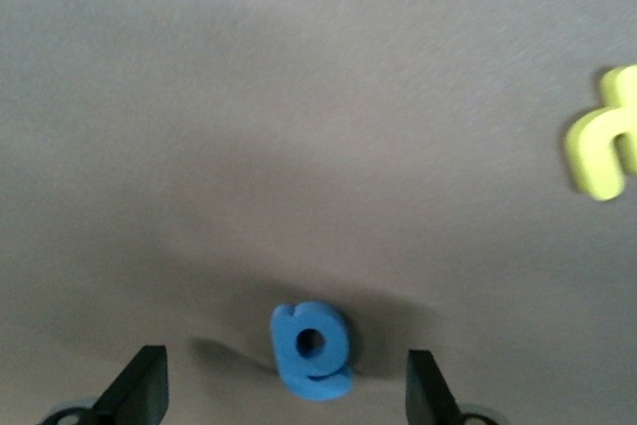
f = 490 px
Measured in the wrist cam image, the yellow letter's vertical distance from the end effector's aim line is 8.7 cm up.
The horizontal offset in the image from the tool tip to the yellow letter is 9.7 cm to the right.
The yellow letter has a depth from the camera of 13.2 cm.
